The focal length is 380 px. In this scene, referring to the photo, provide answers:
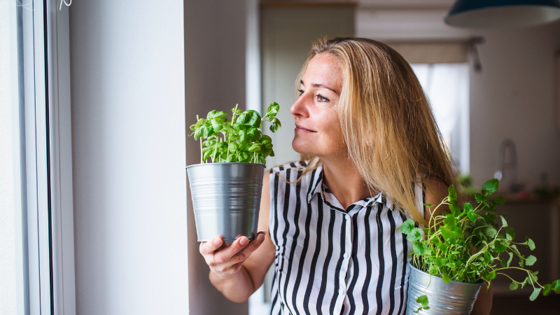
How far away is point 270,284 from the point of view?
107 inches

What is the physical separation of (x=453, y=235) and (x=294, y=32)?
2280mm

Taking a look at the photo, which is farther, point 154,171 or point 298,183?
point 298,183

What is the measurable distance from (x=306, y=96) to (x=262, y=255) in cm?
48

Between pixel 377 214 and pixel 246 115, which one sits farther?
pixel 377 214

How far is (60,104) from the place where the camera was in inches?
28.9

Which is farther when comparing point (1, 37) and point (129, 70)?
point (129, 70)

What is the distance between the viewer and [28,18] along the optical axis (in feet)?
2.20

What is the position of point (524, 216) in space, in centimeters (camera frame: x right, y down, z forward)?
(230, 56, 355)

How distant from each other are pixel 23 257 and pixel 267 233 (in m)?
0.60

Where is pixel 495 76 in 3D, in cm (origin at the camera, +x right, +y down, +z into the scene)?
(238, -90, 419)

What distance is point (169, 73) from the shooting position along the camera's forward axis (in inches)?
30.1

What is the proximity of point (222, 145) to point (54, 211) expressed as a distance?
14.2 inches

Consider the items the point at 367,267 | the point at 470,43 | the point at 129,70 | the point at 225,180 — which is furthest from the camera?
the point at 470,43

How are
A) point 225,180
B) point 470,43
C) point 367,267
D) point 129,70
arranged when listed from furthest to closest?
1. point 470,43
2. point 367,267
3. point 129,70
4. point 225,180

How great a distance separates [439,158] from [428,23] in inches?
150

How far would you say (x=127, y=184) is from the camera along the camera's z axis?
2.56 ft

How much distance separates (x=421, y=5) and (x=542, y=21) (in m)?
2.86

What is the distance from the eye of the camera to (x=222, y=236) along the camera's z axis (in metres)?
0.63

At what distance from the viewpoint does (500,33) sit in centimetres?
415

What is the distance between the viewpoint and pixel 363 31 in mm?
4465

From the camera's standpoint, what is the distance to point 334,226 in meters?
1.03

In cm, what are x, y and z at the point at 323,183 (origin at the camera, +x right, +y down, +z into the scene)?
(13, 7, 111)
